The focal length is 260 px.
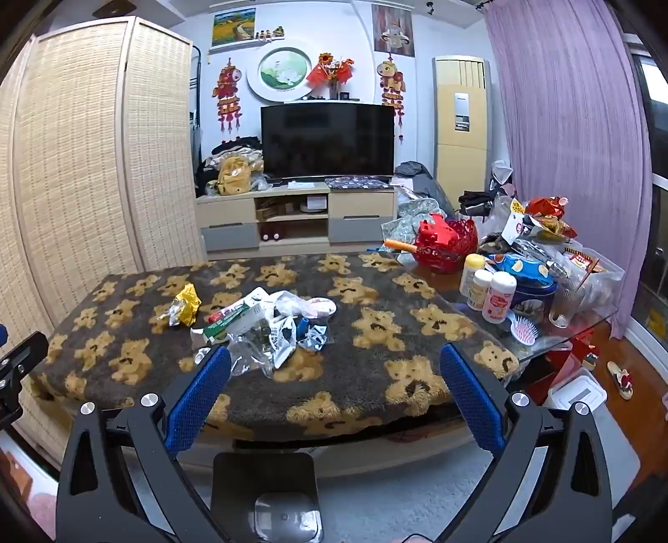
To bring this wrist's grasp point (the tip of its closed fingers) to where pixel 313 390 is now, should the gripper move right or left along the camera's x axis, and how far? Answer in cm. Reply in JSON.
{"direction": "left", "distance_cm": 3.1}

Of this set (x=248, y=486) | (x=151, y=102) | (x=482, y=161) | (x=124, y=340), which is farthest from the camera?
(x=482, y=161)

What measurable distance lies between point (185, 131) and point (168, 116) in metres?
0.169

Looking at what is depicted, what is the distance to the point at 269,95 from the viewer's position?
1761mm

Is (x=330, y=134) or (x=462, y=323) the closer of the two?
(x=462, y=323)

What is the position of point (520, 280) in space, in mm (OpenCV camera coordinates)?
(408, 12, 453)

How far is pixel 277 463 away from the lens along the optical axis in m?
0.371

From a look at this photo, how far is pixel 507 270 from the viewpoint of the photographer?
480mm

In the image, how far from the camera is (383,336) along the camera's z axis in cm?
45.7

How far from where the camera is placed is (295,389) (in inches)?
13.83

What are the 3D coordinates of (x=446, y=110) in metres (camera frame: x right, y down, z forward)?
(0.908, -1.321, 1.616)

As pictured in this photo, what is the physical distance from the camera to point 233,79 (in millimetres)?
1645

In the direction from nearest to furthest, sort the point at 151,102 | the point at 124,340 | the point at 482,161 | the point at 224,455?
the point at 224,455, the point at 124,340, the point at 151,102, the point at 482,161

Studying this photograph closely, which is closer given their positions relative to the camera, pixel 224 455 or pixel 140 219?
pixel 224 455

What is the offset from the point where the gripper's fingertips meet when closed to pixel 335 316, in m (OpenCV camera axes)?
(0.004, 0.048, 0.388)

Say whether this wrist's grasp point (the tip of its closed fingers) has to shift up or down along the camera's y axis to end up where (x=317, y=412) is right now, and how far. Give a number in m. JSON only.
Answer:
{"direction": "down", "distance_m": 0.157}

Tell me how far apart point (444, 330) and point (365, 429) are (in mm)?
258

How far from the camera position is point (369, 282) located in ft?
2.105

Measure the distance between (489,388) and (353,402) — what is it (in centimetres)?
29.8

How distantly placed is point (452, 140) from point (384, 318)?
187.7 centimetres

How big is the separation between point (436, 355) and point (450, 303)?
0.183 meters

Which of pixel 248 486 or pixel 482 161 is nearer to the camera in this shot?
pixel 248 486

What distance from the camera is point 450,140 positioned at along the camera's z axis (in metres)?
1.716

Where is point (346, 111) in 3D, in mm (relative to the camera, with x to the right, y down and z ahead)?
(109, -1332, 1795)

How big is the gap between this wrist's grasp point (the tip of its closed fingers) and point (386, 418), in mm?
298

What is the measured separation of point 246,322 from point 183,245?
3.105 feet

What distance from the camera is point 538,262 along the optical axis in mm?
456
